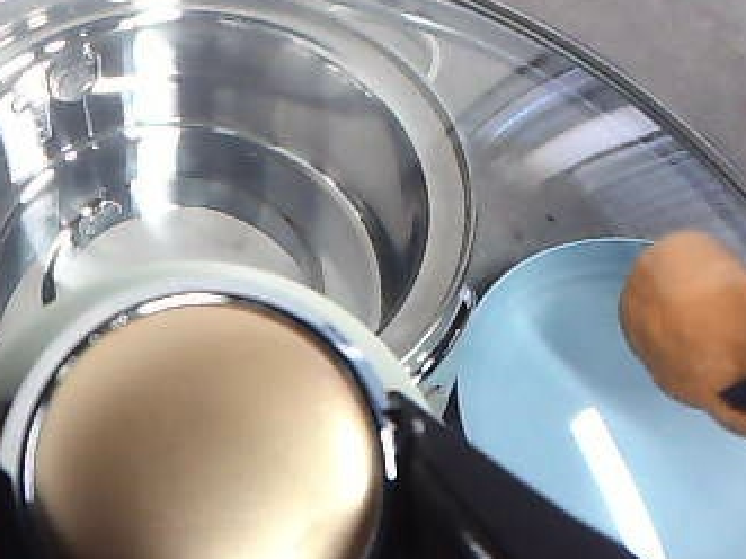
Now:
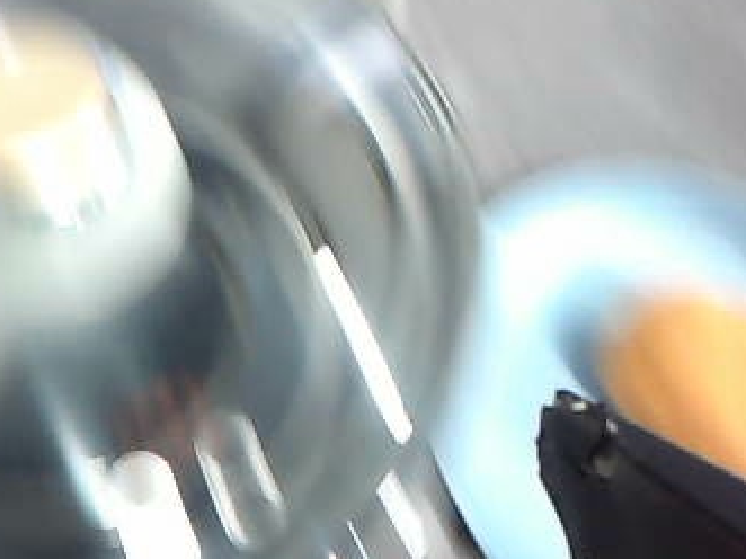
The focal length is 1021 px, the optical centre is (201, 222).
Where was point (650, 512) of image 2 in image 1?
on the gripper
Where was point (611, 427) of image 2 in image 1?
on the gripper
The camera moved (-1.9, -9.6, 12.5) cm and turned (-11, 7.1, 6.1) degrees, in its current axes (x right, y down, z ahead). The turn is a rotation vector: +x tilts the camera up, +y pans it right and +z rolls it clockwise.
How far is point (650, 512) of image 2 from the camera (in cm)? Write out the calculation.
Match in image 1: it moves with the camera, so can't triangulate
Depth ~ 10.7 cm
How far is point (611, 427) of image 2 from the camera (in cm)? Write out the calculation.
Match in image 1: it moves with the camera, so can't triangulate
Depth ~ 11.8 cm
